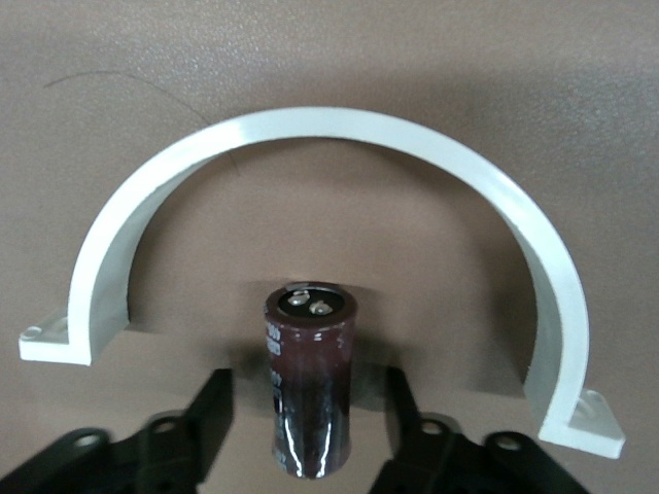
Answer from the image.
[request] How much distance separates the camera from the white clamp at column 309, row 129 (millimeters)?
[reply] ~99 mm.
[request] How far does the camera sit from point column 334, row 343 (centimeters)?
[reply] ~12.1 cm.
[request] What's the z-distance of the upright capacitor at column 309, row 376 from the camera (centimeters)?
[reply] ~12.3 cm.
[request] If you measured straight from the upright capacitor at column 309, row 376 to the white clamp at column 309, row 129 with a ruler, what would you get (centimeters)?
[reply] ~7.3 cm.
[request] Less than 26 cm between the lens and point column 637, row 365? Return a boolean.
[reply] True
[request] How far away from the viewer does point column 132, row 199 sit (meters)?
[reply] ~0.110 m.
